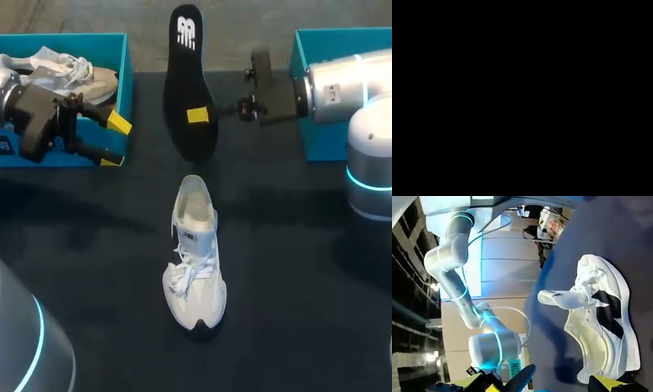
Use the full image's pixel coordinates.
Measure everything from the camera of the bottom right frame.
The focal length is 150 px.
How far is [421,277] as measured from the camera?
4968 mm

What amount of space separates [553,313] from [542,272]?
250 millimetres

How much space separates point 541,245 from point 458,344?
2.36 m

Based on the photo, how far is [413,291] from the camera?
4466 mm

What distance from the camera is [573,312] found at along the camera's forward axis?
0.28 meters

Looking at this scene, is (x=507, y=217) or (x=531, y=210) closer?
(x=531, y=210)

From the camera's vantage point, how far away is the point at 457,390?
6.3 cm

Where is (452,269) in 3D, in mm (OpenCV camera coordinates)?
(-283, -109, 546)

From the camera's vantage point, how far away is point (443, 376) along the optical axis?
16.224 feet

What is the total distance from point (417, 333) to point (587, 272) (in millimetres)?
6250

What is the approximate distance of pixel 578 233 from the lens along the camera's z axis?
0.43 meters

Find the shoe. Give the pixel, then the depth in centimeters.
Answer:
(604, 321), 21.9 centimeters

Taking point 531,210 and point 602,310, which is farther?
point 531,210

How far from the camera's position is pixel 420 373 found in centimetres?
418.2

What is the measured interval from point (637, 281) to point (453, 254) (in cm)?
57.0

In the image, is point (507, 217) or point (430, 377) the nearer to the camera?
point (507, 217)

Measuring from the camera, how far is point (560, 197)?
0.66 m

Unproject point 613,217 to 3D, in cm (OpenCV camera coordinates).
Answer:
(20.6, -19.8, 27.0)
